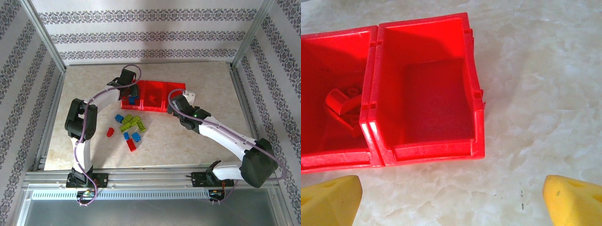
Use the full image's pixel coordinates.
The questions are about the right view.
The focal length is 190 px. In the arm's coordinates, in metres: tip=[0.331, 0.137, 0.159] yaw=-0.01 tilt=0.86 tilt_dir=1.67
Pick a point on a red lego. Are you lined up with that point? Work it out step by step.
Red lego: at (343, 101)
Spot straight below the gripper: (467, 190)
Error right in the image ≈ -0.157 m
Error up in the image ≈ 0.109 m
Image right, in the arm's axes = (cos(yaw), sin(yaw)) = (cos(-0.01), sin(-0.01)) = (1.000, -0.010)
Image up, in the arm's axes = (-sin(yaw), cos(yaw)) = (0.010, 1.000)
Move = error right × image right + error up × image up = -0.157 × (1.000, -0.010) + 0.109 × (0.010, 1.000) = (-0.156, 0.111) m
New position = tip + move = (0.331, 0.137) + (-0.156, 0.111) = (0.175, 0.248) m
Length of the move = √((-0.156)² + 0.111²) = 0.191 m
Lined up (within 0.02 m)? 0.191 ≥ 0.02, so no
